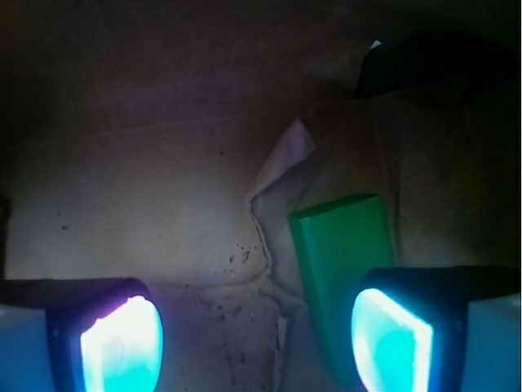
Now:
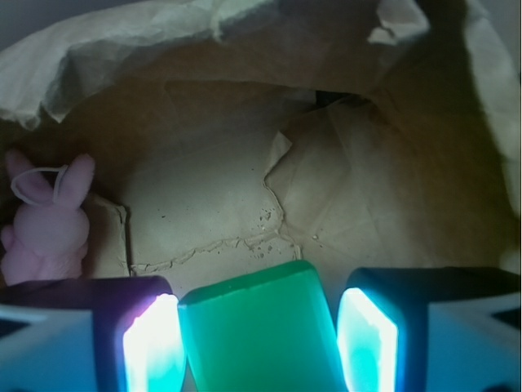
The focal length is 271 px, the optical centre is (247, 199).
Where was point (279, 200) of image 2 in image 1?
[268, 238]
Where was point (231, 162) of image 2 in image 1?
[199, 156]
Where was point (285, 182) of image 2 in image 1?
[283, 208]
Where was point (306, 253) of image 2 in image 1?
[295, 329]
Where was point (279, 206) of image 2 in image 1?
[266, 248]
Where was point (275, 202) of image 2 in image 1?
[260, 240]
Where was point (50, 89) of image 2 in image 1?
out of view
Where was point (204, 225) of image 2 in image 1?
[133, 256]
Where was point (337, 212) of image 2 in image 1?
hidden
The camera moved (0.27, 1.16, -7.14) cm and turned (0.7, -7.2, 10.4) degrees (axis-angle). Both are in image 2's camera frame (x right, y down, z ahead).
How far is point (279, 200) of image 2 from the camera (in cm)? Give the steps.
Match in image 1: (268, 238)
Lens distortion: small
Without the rotation = (268, 238) rotated by (-0.7, 7.2, -10.4) degrees = (310, 235)
Shift in y = 235 - 200 = 35 px
Pixels from centre = 235 - 199 = 36 px
Depth = (focal length * move down - pixels from centre * move ahead) / shift = (271 * 1.16 - 36 * (-7.14)) / 35 = (314.36 - (-257.04)) / 35 = 571.4 / 35 = 16.3 cm
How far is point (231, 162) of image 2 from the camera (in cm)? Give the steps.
Match in image 1: (199, 156)
Lens distortion: small
Without the rotation = (199, 156) rotated by (-0.7, 7.2, -10.4) degrees = (227, 166)
Shift in x = 227 - 231 = -4 px, too small to triangulate
Estimated depth ~ 17.8 cm
